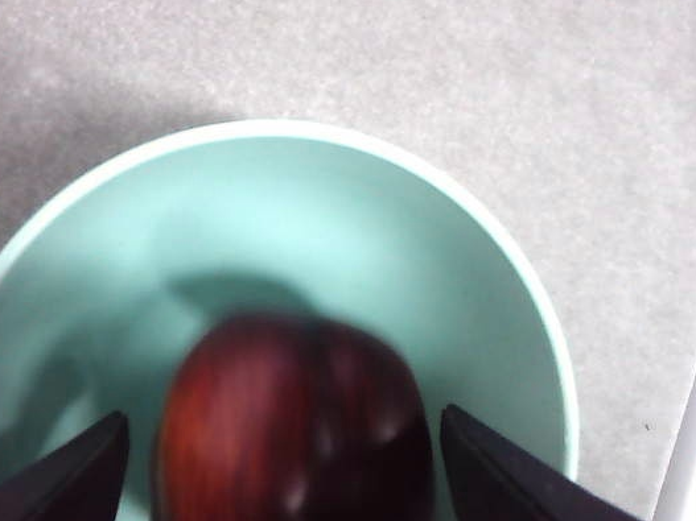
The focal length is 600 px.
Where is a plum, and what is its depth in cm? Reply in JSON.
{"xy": [291, 467], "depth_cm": 10.3}
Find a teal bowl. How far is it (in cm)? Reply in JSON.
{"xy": [250, 187], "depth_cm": 13.5}
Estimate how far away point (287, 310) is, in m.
0.17
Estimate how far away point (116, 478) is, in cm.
11.5
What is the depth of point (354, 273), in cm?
15.9
